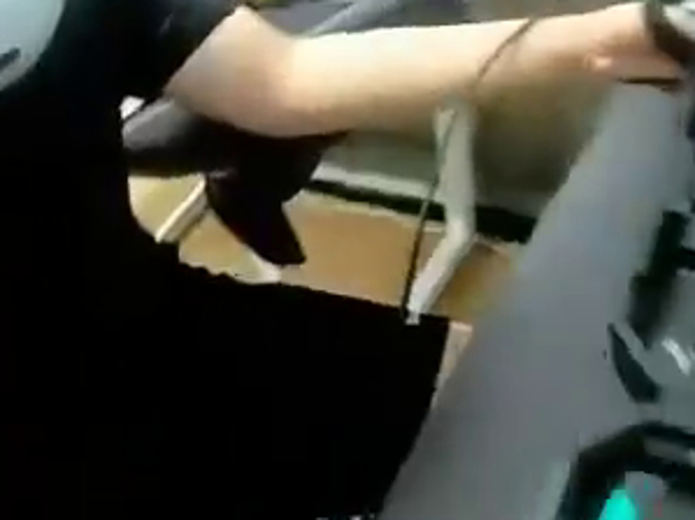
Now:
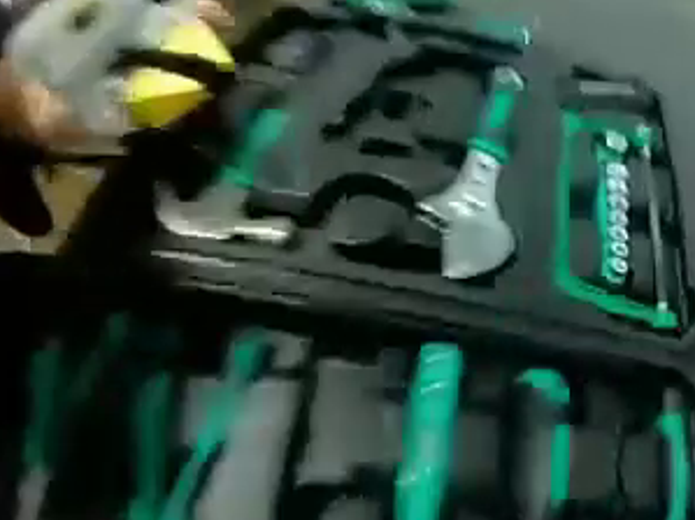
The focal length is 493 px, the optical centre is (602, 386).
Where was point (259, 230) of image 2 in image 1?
out of view
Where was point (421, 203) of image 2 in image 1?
out of view
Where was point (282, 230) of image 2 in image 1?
out of view
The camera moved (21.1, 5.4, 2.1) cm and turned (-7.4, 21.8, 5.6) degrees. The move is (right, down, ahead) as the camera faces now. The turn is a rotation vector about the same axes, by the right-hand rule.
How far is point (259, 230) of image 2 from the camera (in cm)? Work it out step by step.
In image 1: out of view, so can't triangulate
Depth: about 18.4 cm
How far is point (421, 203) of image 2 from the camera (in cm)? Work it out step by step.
In image 1: out of view, so can't triangulate
Depth: about 22.4 cm
